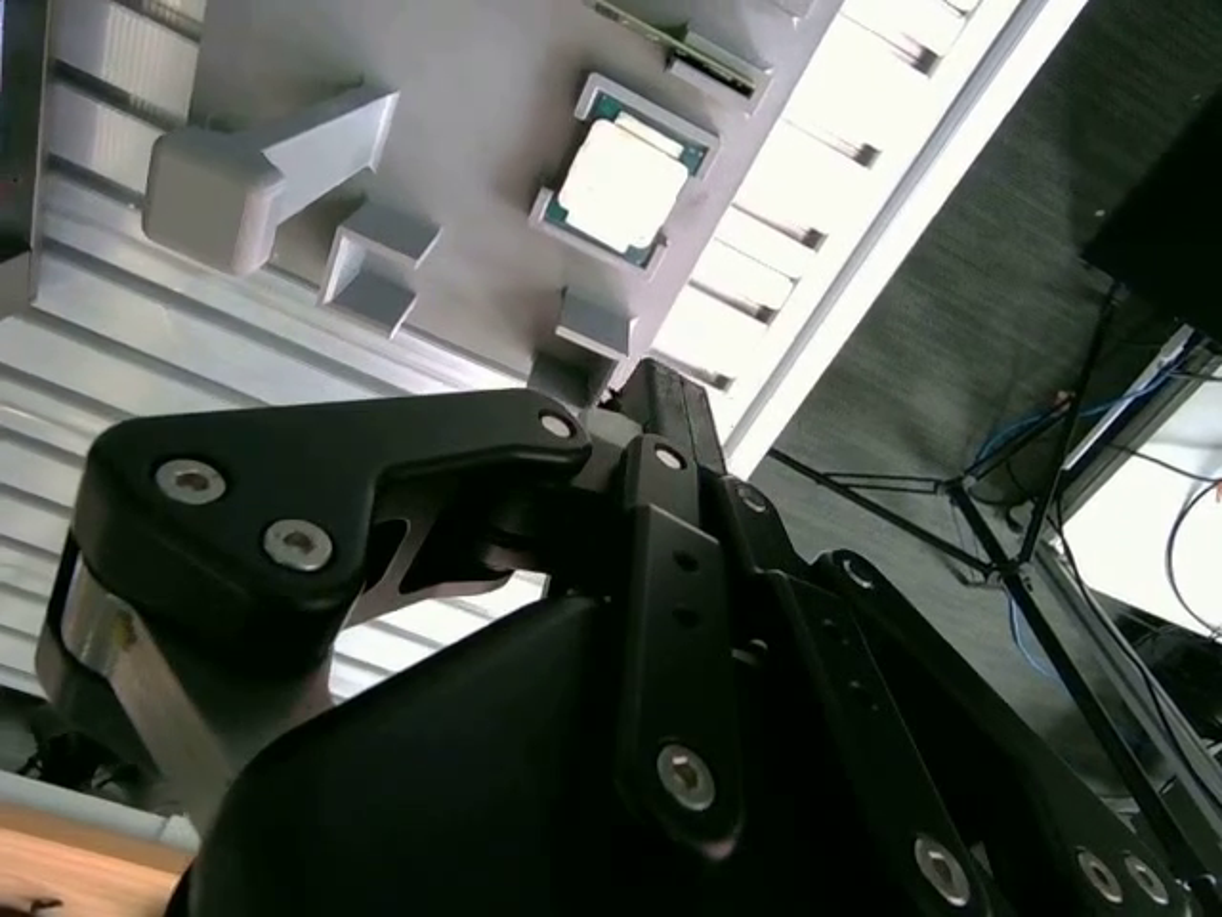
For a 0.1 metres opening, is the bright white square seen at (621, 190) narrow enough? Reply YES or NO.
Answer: YES
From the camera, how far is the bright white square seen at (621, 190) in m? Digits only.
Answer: 0.304
